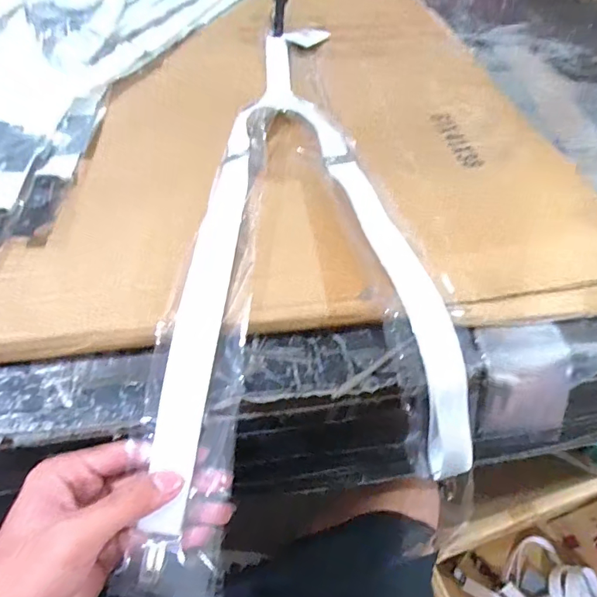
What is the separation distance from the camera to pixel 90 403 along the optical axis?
0.282m

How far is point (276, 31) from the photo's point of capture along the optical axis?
0.580m

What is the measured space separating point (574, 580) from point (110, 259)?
96.9cm

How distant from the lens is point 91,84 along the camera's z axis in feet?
1.558

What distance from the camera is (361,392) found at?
293mm

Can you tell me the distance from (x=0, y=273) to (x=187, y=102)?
292 millimetres

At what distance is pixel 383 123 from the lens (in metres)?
0.472

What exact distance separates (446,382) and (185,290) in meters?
0.195

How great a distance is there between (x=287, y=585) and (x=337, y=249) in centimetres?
35.5

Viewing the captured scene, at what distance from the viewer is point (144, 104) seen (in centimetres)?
49.2

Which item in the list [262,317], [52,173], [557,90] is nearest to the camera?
[262,317]

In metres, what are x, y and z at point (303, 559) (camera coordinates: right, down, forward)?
(0.006, 0.295, 0.480)

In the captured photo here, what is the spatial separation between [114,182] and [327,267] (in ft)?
0.691

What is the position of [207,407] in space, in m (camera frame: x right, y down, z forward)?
(-0.058, 0.071, 0.281)

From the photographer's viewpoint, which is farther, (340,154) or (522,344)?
(340,154)

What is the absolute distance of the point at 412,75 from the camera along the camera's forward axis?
1.814ft

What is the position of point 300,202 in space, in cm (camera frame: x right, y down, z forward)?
(0.2, -8.4, 38.8)

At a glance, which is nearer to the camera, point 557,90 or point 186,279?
point 186,279

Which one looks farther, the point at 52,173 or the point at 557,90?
the point at 557,90

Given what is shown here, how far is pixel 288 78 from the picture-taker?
1.724ft

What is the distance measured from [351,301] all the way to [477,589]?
2.663 feet

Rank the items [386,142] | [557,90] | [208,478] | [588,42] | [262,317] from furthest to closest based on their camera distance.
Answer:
[588,42], [557,90], [386,142], [262,317], [208,478]

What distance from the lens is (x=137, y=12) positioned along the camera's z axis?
60.6 centimetres
